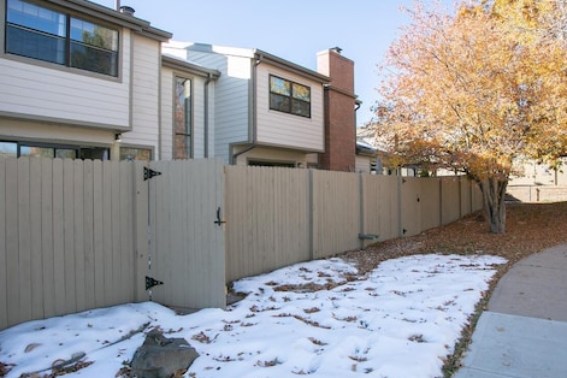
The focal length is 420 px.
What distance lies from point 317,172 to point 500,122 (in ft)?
15.7

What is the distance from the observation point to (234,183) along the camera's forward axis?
7266mm

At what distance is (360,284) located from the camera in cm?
689

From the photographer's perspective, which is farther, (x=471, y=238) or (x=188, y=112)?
(x=188, y=112)

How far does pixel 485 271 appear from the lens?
763cm

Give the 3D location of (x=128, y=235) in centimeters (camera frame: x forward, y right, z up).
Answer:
(583, -207, -62)

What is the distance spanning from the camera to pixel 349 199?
1013 cm

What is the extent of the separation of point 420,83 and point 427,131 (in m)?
1.37

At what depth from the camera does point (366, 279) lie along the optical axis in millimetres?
7284

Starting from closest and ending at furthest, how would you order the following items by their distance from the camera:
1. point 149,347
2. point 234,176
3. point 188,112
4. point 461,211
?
point 149,347, point 234,176, point 188,112, point 461,211

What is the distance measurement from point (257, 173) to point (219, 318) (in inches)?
126

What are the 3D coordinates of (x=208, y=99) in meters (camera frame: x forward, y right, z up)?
(14.00, -2.41, 2.93)

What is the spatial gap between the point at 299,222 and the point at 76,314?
450 centimetres

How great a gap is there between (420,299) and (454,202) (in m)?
11.1

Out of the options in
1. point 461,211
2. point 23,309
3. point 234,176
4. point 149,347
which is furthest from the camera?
point 461,211

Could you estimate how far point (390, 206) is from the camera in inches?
461

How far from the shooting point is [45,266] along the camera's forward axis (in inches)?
200

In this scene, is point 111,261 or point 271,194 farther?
point 271,194

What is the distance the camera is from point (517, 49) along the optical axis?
993 cm

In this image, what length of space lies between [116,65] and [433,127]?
8.18m

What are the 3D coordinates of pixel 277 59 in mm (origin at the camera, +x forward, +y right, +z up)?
(13872, -172, 4229)

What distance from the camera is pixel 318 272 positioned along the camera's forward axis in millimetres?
7843

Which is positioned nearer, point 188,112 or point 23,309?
point 23,309
